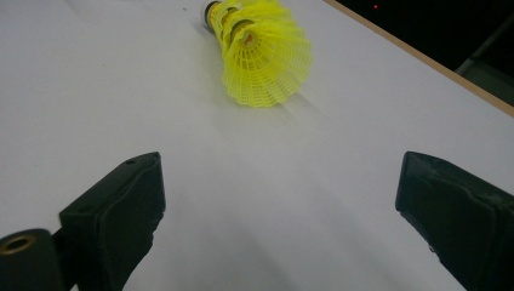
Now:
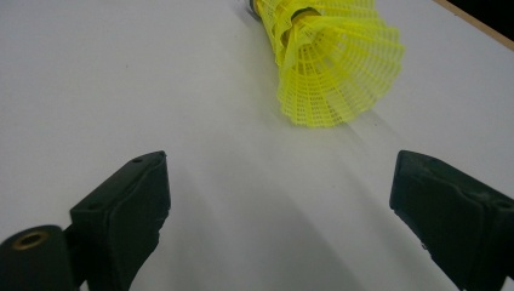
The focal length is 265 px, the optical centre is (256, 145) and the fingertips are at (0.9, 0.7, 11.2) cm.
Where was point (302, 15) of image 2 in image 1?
[242, 25]
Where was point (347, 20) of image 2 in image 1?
[272, 25]
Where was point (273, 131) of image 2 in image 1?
[224, 111]
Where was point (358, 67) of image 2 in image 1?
[286, 61]
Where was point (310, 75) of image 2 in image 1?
[252, 70]
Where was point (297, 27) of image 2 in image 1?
[238, 32]
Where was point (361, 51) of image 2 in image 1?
[287, 50]
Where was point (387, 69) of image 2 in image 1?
[304, 60]
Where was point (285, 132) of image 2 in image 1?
[233, 112]
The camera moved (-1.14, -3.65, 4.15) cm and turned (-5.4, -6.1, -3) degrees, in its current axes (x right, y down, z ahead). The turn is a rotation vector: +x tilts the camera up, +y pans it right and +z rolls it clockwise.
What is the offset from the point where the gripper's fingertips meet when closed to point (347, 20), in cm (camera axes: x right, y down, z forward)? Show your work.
Match in image 1: (272, 25)
Lens distortion: small
With the camera's turn undone = (272, 25) rotated by (5.4, 6.1, 3) degrees = (310, -7)
Shift in x = 310 - 347 = -37 px
Pixels from centre = 310 - 256 = 54 px
Depth = (focal length * move right - pixels from centre * move ahead) / shift = (265 * (-1.14) - 54 * 4.15) / (-37) = (-302.1 - 224.1) / (-37) = -526.2 / (-37) = 14.2 cm
Right of the camera = (x - centre x) * depth / focal length = (347 - 256) * 14.2 / 265 = 4.9 cm
Down from the camera = (y - centre y) * depth / focal length = (20 - 145) * 14.2 / 265 = -6.7 cm
Offset = (right, down, depth) - fingertips = (4.9, -6.7, 14.2) - (0.9, 0.7, 11.2) = (4.0, -7.4, 3.0) cm
Would the fingertips close on that exact spot? no
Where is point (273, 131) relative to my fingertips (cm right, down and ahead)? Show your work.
Match in image 1: (224, 111)
Lens distortion: small
With the camera's turn undone = (224, 111) rotated by (5.4, 6.1, 3) degrees = (255, 85)
Shift in y = 85 - 131 = -46 px
Pixels from centre = 85 - 145 = -60 px
Depth = (focal length * move down - pixels from centre * move ahead) / shift = (265 * (-3.65) - (-60) * 4.15) / (-46) = (-967.25 - (-249)) / (-46) = -718.25 / (-46) = 15.6 cm
Right of the camera = (x - centre x) * depth / focal length = (273 - 256) * 15.6 / 265 = 1.0 cm
Down from the camera = (y - centre y) * depth / focal length = (131 - 145) * 15.6 / 265 = -0.8 cm
Offset = (right, down, depth) - fingertips = (1.0, -0.8, 15.6) - (0.9, 0.7, 11.2) = (0.1, -1.5, 4.4) cm
Would the fingertips close on that exact spot? no
